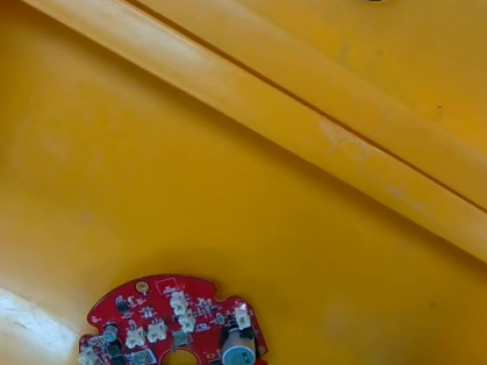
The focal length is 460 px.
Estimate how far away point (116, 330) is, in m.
0.223
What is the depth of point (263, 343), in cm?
23.7
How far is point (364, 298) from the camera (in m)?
0.237
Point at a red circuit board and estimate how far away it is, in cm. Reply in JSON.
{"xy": [124, 309], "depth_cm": 21.9}
